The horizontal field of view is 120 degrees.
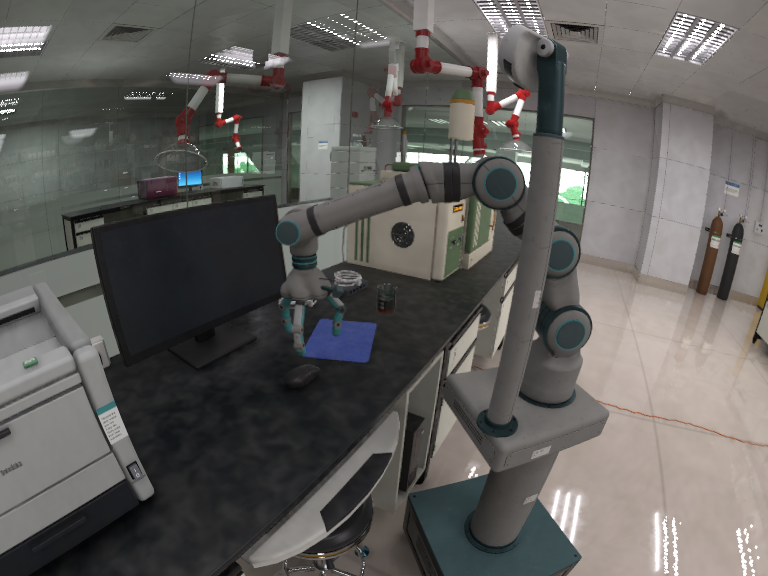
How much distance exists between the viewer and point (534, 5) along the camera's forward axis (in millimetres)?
2388

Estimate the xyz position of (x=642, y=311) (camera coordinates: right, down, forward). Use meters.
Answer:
(3.178, 0.289, 3.721)

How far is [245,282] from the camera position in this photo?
1064 mm

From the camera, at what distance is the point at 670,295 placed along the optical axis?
14.294 feet

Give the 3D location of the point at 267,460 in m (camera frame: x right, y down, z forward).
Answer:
(-0.231, 0.342, 0.646)

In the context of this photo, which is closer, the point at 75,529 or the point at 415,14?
the point at 75,529

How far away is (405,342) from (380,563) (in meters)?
0.906

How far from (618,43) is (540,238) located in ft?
12.950

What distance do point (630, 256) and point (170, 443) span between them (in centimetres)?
660.9

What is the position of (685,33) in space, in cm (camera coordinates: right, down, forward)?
(267.7, -226.0, 188.3)

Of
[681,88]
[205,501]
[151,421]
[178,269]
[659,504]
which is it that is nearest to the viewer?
[205,501]

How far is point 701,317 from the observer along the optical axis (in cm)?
358.4

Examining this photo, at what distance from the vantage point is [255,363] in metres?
0.977

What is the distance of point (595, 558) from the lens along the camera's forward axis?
1.071 metres

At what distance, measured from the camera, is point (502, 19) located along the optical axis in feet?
9.337

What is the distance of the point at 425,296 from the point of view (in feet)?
5.027

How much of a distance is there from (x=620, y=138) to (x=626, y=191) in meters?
0.891

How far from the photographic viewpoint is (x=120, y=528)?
41.8cm

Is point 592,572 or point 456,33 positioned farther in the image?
point 456,33

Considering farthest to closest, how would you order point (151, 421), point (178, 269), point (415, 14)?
1. point (415, 14)
2. point (178, 269)
3. point (151, 421)

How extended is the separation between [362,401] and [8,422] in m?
0.735

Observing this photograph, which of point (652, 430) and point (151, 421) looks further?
point (652, 430)

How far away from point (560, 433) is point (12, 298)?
1207 mm
